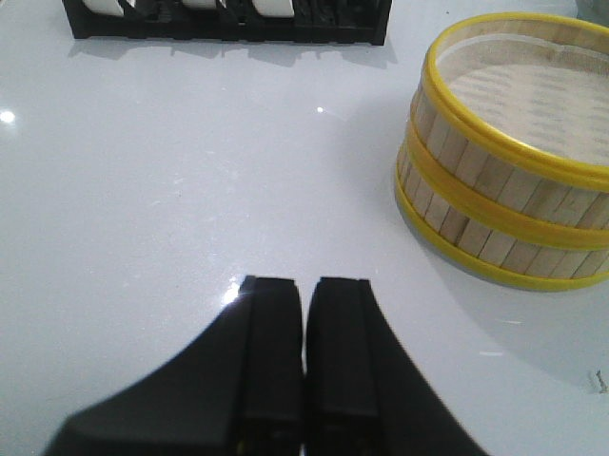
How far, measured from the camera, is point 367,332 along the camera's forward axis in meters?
0.094

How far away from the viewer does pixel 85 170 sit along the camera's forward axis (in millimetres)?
435

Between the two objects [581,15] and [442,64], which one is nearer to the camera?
[442,64]

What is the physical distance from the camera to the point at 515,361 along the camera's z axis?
33.6 centimetres

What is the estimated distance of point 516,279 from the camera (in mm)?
373

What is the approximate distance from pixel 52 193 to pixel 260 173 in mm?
183

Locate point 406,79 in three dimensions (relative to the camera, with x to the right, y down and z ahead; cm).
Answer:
(12.6, -15.9, 58.2)

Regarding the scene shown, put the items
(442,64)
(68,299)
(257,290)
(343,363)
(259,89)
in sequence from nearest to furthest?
(343,363), (257,290), (68,299), (442,64), (259,89)

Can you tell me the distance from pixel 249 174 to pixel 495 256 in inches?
9.05

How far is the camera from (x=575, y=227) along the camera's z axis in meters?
0.323

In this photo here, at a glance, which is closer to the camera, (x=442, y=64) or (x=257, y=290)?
(x=257, y=290)

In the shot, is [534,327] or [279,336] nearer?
[279,336]

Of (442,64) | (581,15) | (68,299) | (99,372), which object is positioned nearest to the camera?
(99,372)

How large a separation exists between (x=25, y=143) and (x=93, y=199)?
0.363ft

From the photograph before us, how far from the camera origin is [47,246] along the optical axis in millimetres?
375

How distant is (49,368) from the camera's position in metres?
0.312

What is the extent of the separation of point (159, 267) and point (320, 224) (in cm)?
13.9

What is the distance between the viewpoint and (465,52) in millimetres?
413

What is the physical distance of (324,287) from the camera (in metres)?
0.110

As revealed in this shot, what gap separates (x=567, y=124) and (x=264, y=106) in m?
0.300

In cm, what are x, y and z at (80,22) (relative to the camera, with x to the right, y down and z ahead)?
(-28.1, -23.1, 58.8)

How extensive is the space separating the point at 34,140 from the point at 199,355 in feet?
1.513

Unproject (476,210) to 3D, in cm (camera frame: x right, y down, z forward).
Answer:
(12.7, 0.3, 34.8)
